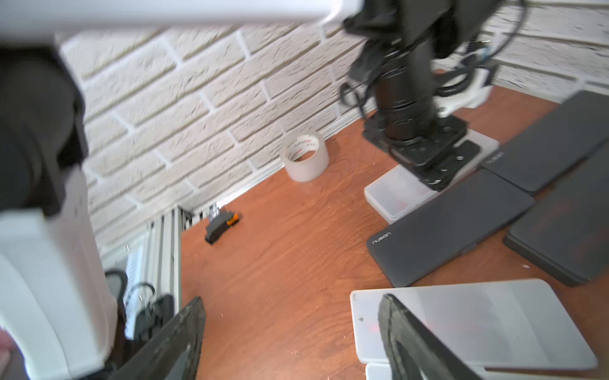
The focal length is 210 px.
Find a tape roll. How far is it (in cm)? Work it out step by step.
Position in the image: (303, 170)
Opposite edges: (297, 133), (312, 179)
Size in pixels = sqrt((312 - 297)^2 + (179 - 133)^2) = 48 px
Actual size: about 10.9 cm
Distance from the camera = focal length * actual size / size in pixels = 210 * 10.9 / 48 = 47.7 cm
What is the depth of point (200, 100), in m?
0.427
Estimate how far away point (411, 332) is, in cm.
8.0
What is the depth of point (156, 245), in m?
0.497
